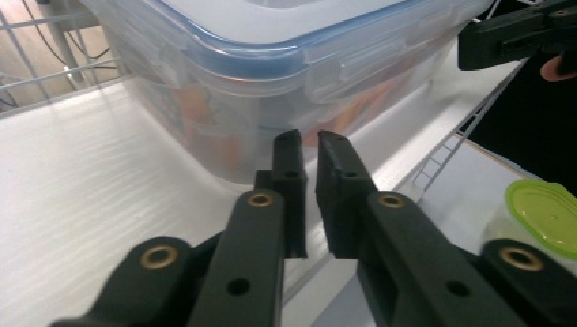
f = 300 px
the green lid seen at (543, 215) camera range - 13 inches.
pixel (364, 126) or pixel (264, 52) in front - Pixel (264, 52).
distance camera to pixel (381, 75) - 6 inches.
3D dist pixel (331, 34) to the green lid seen at (543, 215) - 14 inches.
